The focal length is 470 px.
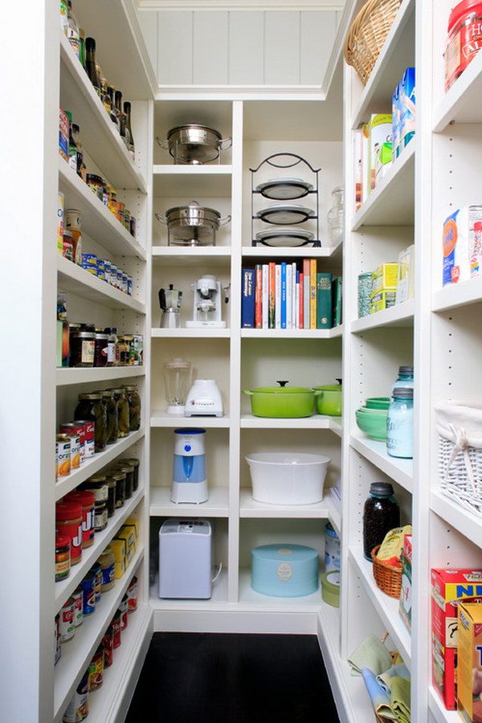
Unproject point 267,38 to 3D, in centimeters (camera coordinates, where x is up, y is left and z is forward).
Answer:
(151, -13, 221)

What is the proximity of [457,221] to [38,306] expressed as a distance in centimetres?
81

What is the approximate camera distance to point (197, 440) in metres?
2.14

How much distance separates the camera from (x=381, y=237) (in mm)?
1643

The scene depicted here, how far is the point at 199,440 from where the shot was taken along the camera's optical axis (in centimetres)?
215

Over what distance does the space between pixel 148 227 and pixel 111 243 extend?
283 mm

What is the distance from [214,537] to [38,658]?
1.49m

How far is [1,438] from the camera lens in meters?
0.96

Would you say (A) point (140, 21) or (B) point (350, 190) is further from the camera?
(A) point (140, 21)

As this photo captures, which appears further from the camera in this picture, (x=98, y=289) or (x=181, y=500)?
(x=181, y=500)

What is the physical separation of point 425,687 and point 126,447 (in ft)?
3.87

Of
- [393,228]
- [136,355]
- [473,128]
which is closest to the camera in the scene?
[473,128]

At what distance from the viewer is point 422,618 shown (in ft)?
3.00

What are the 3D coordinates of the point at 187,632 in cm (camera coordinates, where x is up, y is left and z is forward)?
(-118, 23, 206)

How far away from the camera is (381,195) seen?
1.29m

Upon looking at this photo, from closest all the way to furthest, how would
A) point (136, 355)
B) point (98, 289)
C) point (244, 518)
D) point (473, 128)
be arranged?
point (473, 128), point (98, 289), point (136, 355), point (244, 518)

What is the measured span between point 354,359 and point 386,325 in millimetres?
234

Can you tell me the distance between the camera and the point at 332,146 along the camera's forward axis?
242 cm

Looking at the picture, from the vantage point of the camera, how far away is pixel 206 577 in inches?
82.4

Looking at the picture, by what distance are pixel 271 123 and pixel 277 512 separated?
5.89 feet

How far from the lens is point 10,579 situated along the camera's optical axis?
0.96 meters

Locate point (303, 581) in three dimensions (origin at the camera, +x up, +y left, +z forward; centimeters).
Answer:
(-100, -28, 216)
